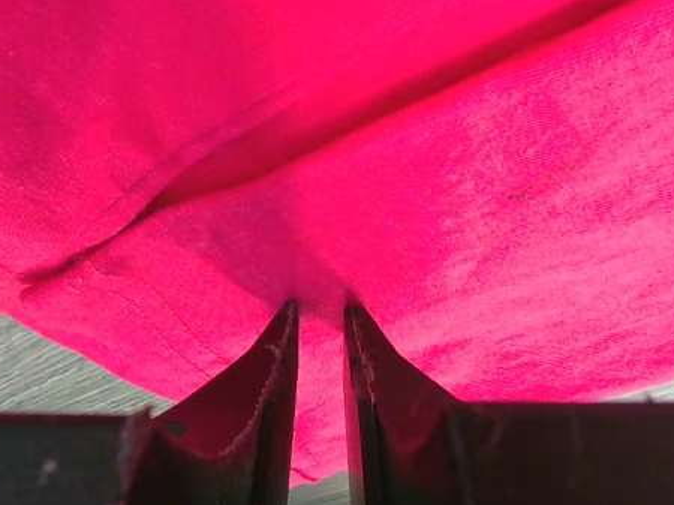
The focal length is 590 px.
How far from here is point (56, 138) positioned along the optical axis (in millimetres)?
102

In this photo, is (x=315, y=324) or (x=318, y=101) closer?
(x=318, y=101)

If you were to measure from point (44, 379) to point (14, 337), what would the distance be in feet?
0.077

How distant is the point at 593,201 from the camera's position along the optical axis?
0.115 meters

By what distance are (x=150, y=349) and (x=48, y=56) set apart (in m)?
0.081

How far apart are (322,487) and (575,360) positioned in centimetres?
13.4

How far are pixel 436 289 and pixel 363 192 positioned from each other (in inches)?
1.38

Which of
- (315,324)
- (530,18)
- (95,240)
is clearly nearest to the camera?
(530,18)

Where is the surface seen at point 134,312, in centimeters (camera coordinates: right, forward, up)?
(-4.7, 13.6, -1.4)

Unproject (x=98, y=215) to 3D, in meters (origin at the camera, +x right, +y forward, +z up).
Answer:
(-0.047, 0.115, 0.007)

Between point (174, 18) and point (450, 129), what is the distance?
4.9cm

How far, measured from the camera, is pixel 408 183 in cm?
11.2

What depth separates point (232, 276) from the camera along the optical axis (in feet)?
0.426

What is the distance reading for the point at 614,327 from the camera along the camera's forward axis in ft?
0.472

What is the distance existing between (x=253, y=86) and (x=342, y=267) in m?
0.047

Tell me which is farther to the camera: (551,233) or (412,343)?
(412,343)

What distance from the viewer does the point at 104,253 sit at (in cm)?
12.3

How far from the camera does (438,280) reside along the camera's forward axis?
0.438ft

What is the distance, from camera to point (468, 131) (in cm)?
10.3

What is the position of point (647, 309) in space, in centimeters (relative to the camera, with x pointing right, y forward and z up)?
(7.4, 13.9, -1.3)

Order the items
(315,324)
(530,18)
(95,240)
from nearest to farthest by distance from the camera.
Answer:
(530,18)
(95,240)
(315,324)

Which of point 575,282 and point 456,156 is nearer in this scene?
point 456,156

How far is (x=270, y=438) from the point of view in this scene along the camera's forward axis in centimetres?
7.4
